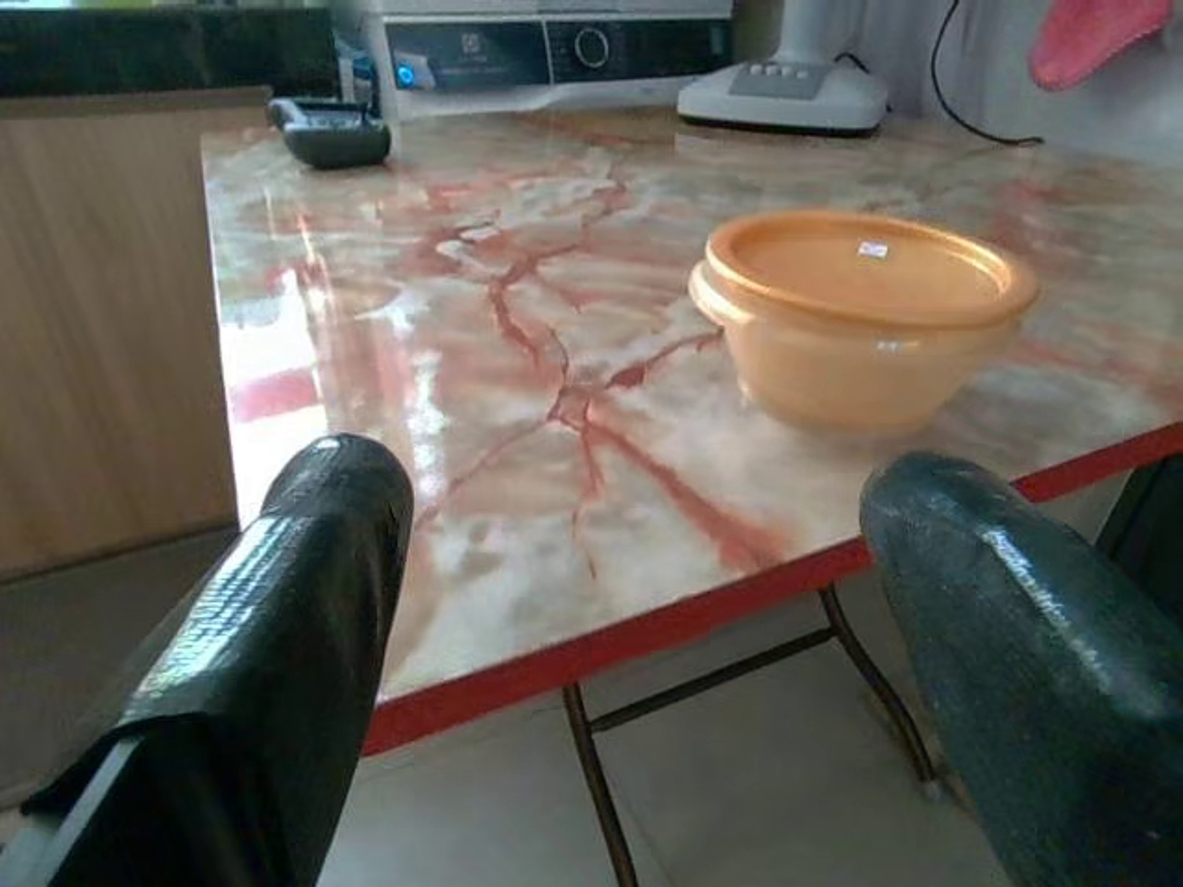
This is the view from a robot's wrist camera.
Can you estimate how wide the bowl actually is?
11.0 cm
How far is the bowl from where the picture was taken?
24.1 cm
